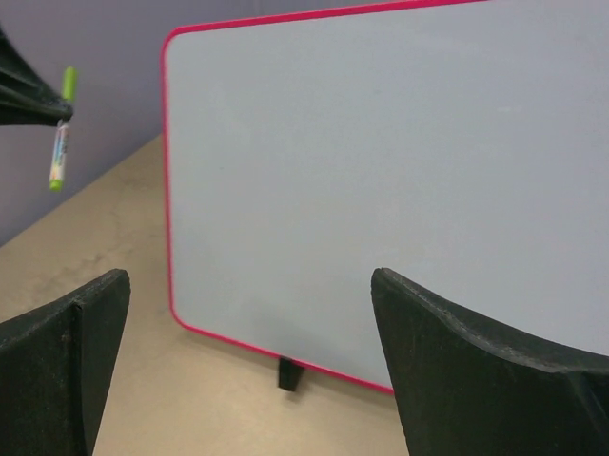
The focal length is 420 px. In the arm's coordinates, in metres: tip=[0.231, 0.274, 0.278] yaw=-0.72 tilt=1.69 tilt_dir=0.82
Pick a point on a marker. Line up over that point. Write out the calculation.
Marker: pixel (60, 143)
Spot straight below the gripper: below the picture
Error right in the picture: about -0.193 m
Error up in the picture: about 0.231 m
Picture right, in the arm's axes = (cos(yaw), sin(yaw)) = (cos(-0.72), sin(-0.72)) = (0.752, -0.659)
Picture up, in the arm's axes = (-sin(yaw), cos(yaw)) = (0.659, 0.752)
Move = error right * picture right + error up * picture up = -0.193 * (0.752, -0.659) + 0.231 * (0.659, 0.752) = (0.007, 0.301) m
Goal = tip + move = (0.231, 0.274) + (0.007, 0.301) = (0.238, 0.575) m
Distance to move = sqrt(0.007^2 + 0.301^2) = 0.301 m
Lined up before moving (within 0.02 m)? 0.301 >= 0.02, so no
